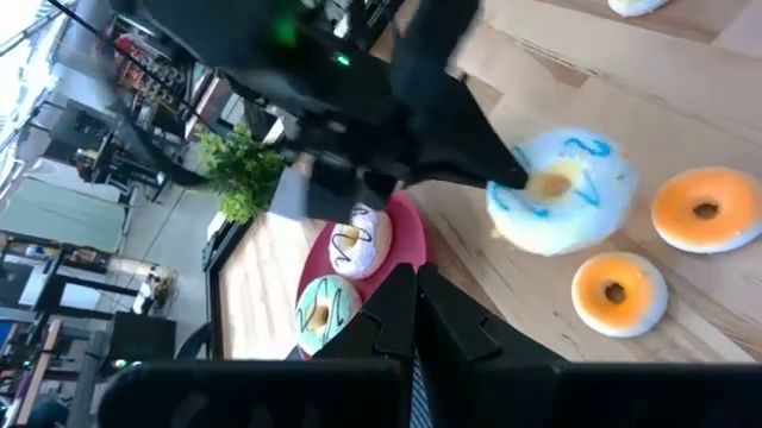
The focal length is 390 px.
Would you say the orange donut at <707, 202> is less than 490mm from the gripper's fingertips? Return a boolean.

True

